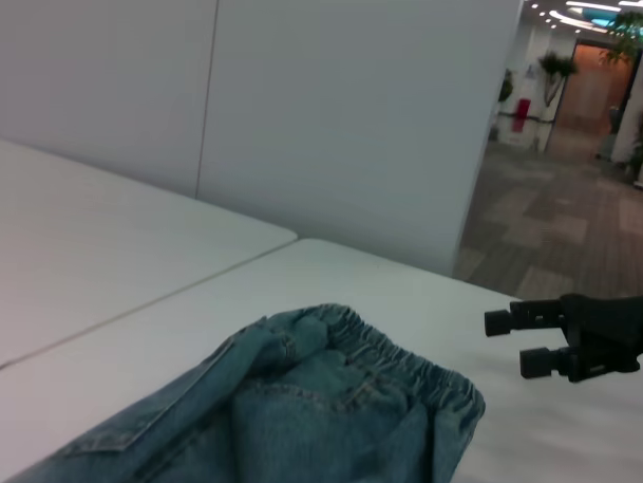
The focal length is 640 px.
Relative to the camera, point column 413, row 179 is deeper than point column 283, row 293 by 17.0 cm.
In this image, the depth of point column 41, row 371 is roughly 42.5 cm.
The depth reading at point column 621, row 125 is 359.3 cm.
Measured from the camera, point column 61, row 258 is 60.9 cm away.
